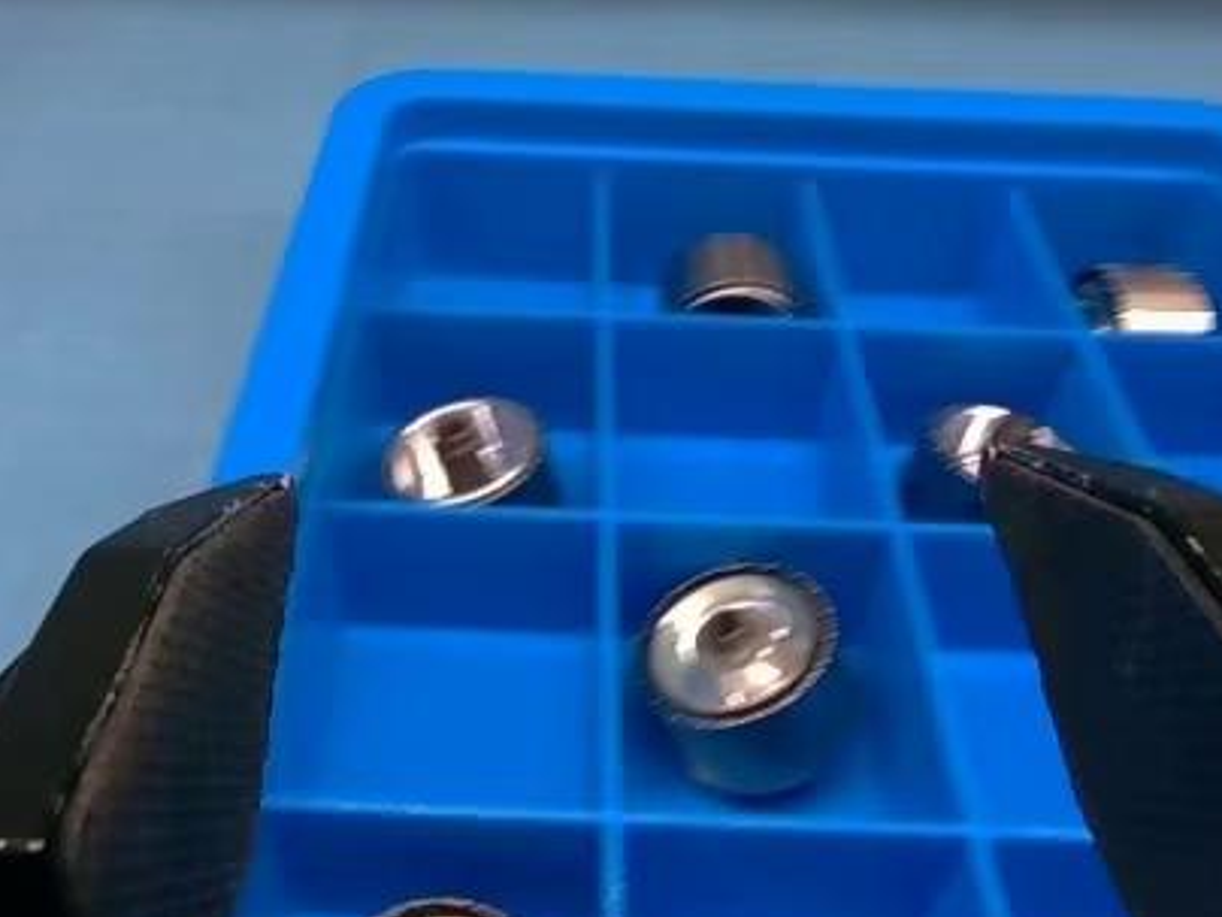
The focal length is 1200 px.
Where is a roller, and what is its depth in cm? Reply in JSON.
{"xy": [739, 649], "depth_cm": 20.3}
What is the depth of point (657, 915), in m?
0.19
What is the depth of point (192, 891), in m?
0.07
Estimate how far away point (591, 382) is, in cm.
25.9
